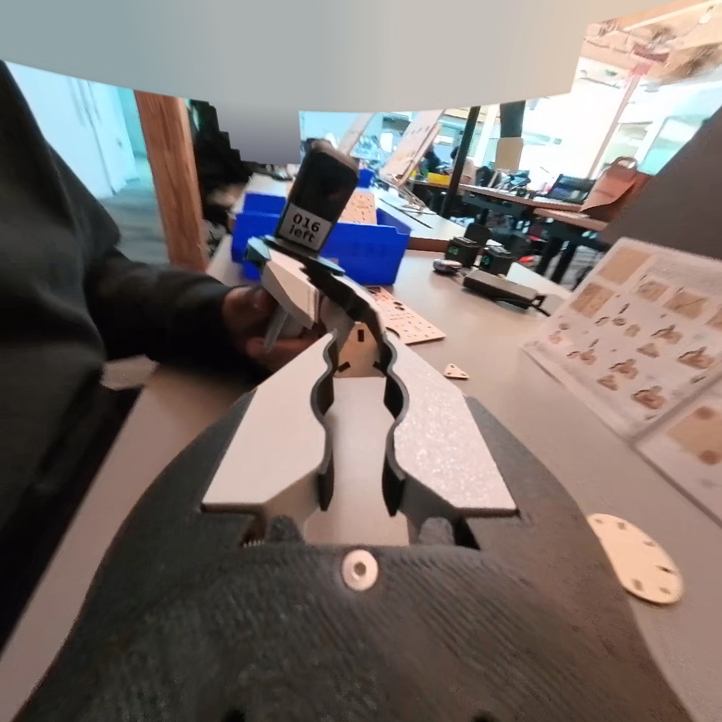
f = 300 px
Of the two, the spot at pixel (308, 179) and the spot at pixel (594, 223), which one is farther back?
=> Given the spot at pixel (308, 179) and the spot at pixel (594, 223), the farther one from the lens is the spot at pixel (594, 223).
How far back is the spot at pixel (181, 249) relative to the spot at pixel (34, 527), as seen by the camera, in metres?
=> The difference in camera distance, the spot at pixel (181, 249) minus the spot at pixel (34, 527), is 1.590m.
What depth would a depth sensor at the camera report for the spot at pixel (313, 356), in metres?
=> The depth of the spot at pixel (313, 356) is 0.112m.
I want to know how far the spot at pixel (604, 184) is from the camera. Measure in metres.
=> The spot at pixel (604, 184) sits 1.804m from the camera.
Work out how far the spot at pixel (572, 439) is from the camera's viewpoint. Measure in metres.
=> The spot at pixel (572, 439) lies at roughly 0.287m from the camera.
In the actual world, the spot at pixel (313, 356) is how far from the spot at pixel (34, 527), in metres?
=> Going straight from the spot at pixel (313, 356) to the spot at pixel (34, 527) covers 0.184m.
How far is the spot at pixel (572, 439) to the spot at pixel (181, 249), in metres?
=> Going straight from the spot at pixel (572, 439) to the spot at pixel (181, 249) covers 2.046m.
